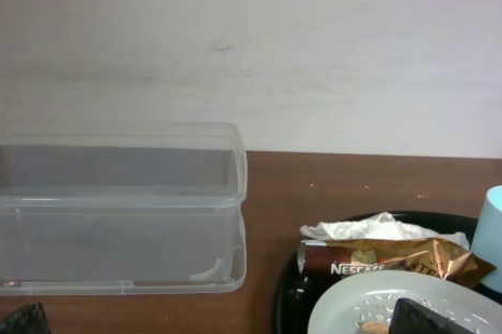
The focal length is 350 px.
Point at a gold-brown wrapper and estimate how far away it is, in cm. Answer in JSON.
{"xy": [333, 258], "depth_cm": 32.5}
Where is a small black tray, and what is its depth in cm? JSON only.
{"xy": [300, 291], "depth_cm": 32.7}
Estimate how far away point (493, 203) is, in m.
0.312
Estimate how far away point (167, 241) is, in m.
0.307
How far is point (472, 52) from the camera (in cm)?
53.7
